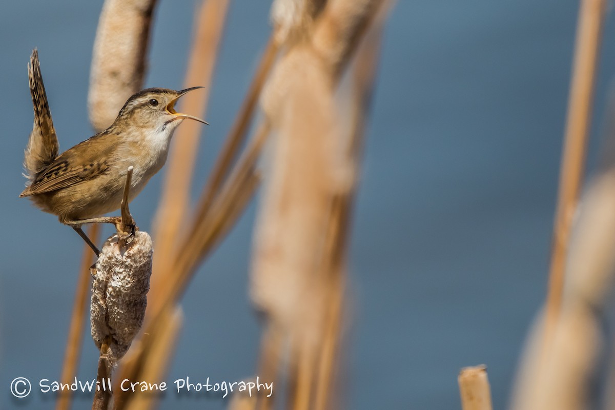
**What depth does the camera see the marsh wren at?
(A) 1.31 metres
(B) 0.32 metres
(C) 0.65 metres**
(B) 0.32 metres

